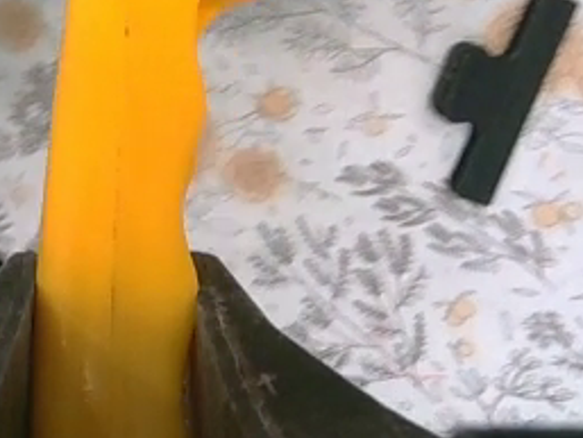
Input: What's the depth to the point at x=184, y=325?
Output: 12.0 centimetres
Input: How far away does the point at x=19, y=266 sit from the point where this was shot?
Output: 13.2 centimetres
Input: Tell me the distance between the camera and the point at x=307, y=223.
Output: 45.7 centimetres
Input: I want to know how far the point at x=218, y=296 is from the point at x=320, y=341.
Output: 35.2 centimetres
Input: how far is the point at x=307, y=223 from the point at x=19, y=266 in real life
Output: 32.9 centimetres
